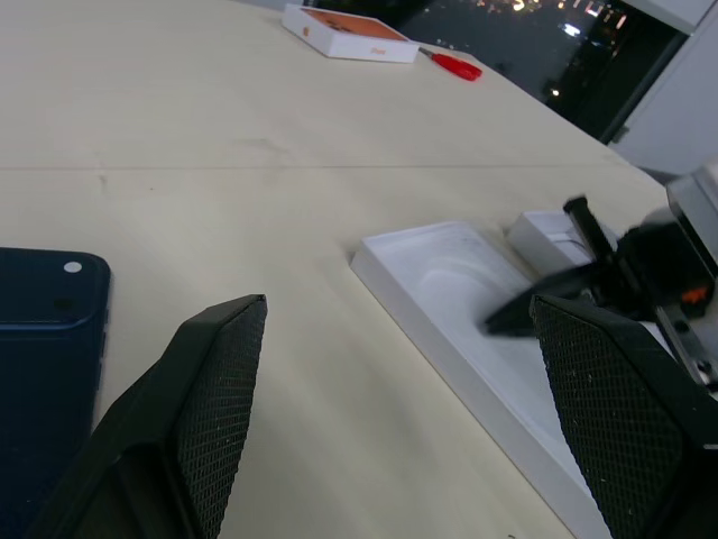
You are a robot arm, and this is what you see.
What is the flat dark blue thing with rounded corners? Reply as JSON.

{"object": "phone"}

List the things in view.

Dark blue device, white boxes, red-handled tool, black grippers, table, window

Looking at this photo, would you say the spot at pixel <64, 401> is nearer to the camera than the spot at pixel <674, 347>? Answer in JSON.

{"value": true}

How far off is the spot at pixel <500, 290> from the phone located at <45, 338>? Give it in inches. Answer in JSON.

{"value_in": 9.0}

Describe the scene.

A pale tabletop is seen between two dark, textured gripper fingers. A dark blue device with rounded corners lies on the left, and an open white box is on the right beside another white box and a black robotic gripper. At the back are a white box with an orange top and a small red-handled tool, near a dark window with lights.

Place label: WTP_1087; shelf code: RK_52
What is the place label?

WTP_1087

